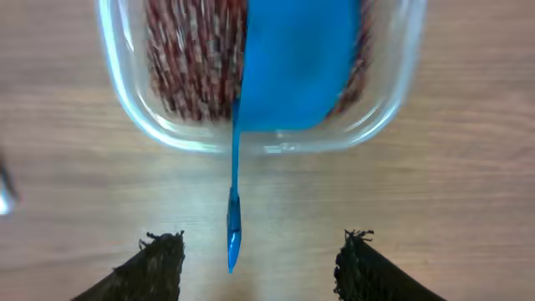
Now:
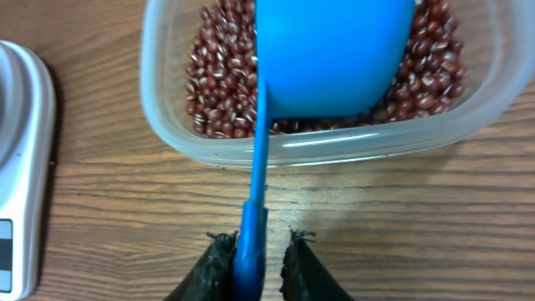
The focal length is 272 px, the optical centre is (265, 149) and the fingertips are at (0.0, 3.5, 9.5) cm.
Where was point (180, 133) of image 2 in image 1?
[155, 123]
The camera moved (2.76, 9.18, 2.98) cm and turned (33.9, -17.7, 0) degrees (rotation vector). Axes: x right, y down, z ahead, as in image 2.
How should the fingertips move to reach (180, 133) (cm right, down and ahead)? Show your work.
In image 1: (155, 123)
Lens distortion: small
Without the rotation = (155, 123) rotated by (-33.9, 17.7, 0) degrees = (239, 293)
Disparity in y = 293 - 133 = 160 px
Pixels from centre = 293 - 149 = 144 px
Depth = (focal length * move down - pixels from centre * move ahead) / disparity = (272 * 9.18 - 144 * 2.98) / 160 = (2496.96 - 429.12) / 160 = 2067.84 / 160 = 12.9 cm
Right of the camera = (x - centre x) * depth / focal length = (180 - 265) * 12.9 / 272 = -4.0 cm
Down from the camera = (y - centre y) * depth / focal length = (133 - 149) * 12.9 / 272 = -0.8 cm
Offset = (right, down, depth) - fingertips = (-4.0, -0.8, 12.9) - (0.0, 3.5, 9.5) = (-4.0, -4.3, 3.4) cm
Would closing now pinch that exact spot? no
